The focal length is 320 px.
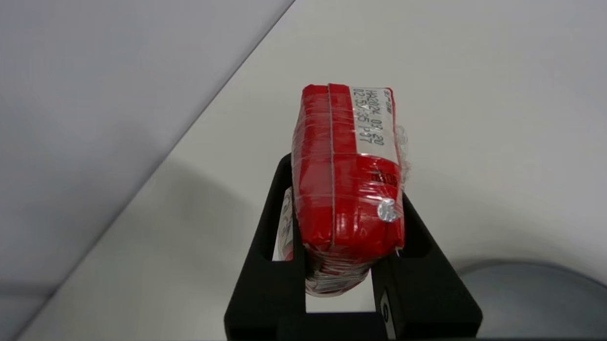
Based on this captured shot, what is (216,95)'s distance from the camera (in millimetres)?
352

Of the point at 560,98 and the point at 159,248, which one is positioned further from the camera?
the point at 560,98

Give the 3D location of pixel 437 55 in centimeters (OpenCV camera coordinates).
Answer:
(15.0, -13.0, 35.1)

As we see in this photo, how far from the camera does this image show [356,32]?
0.370 meters

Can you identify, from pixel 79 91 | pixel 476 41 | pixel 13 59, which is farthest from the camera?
pixel 476 41

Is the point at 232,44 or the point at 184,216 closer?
the point at 184,216

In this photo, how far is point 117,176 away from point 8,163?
0.084 m

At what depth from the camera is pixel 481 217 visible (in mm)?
275

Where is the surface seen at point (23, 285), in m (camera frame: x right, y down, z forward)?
(-0.214, 0.089, 0.242)

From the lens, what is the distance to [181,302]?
0.259 m

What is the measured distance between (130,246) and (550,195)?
383 mm

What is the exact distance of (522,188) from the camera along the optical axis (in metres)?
0.284

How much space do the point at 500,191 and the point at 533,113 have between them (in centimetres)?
10.0

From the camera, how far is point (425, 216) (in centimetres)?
27.8

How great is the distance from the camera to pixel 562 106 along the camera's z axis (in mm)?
317

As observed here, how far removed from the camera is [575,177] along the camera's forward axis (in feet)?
0.936

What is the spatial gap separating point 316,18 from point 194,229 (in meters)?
0.281

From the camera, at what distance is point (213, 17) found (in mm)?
298

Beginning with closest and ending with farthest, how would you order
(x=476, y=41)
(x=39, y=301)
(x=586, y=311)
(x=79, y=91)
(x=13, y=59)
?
1. (x=13, y=59)
2. (x=79, y=91)
3. (x=586, y=311)
4. (x=39, y=301)
5. (x=476, y=41)

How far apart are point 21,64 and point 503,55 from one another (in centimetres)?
42.4

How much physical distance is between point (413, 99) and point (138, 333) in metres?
0.333

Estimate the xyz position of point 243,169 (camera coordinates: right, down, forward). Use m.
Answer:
(-0.058, -0.001, 0.306)
